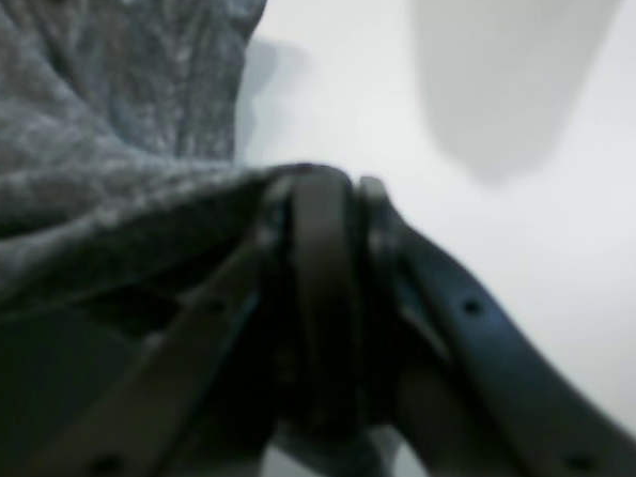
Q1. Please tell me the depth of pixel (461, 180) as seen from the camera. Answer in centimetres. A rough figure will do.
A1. ~24 centimetres

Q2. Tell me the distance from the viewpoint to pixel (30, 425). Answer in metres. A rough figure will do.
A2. ~0.18 metres

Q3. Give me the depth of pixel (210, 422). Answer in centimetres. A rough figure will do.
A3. ~7 centimetres

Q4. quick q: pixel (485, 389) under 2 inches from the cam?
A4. no

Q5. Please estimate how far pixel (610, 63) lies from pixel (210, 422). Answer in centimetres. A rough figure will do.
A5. ~28 centimetres

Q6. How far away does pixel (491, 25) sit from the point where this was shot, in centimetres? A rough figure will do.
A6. ~27 centimetres

